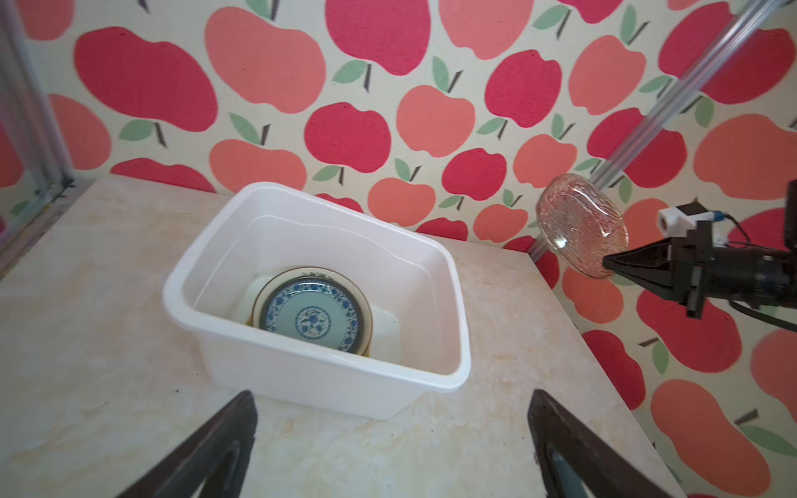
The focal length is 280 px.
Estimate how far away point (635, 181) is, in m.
0.736
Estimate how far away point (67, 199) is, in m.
0.491
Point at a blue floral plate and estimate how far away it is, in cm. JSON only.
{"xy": [311, 306], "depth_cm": 45.1}
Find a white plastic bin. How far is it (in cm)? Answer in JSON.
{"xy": [275, 230], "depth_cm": 44.9}
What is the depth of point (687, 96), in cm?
65.1
